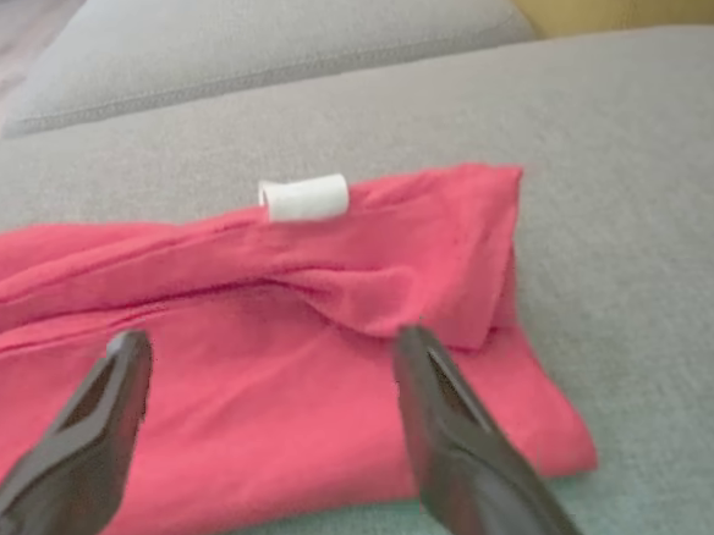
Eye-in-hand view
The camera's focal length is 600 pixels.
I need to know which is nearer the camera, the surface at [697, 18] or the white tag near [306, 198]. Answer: the white tag near [306, 198]
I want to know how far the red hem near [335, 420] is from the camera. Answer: about 6.4 inches
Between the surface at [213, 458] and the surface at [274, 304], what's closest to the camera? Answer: the surface at [213, 458]
